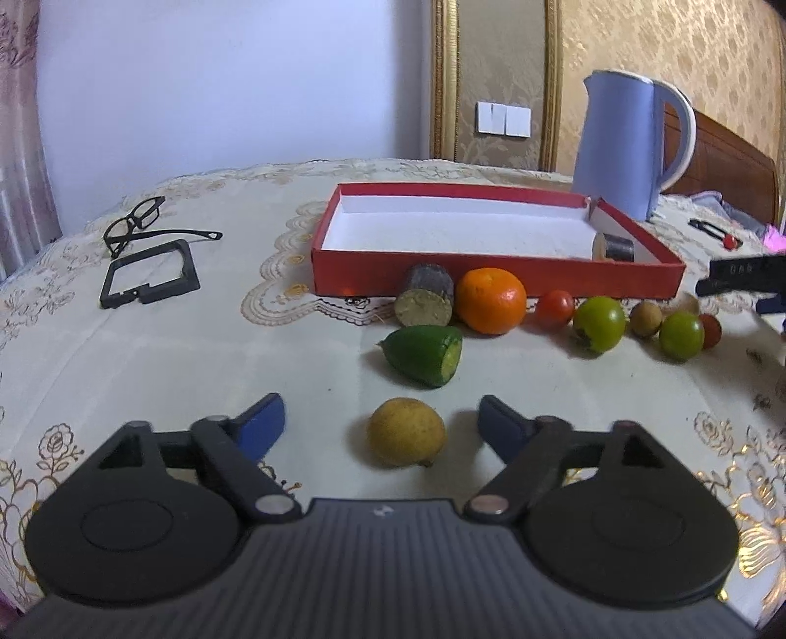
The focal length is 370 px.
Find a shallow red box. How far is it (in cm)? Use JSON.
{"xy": [378, 229], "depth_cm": 35.0}
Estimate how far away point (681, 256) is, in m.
0.338
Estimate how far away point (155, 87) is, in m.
0.731
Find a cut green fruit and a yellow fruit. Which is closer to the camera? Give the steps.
Cut green fruit: at (427, 353), depth ≈ 16.6 cm
Yellow fruit: at (405, 431), depth ≈ 12.9 cm
Compare the depths: 12.9 < 16.6
Closer: yellow fruit
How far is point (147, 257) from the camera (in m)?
0.317
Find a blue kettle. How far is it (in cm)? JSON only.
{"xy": [620, 147], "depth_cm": 41.2}
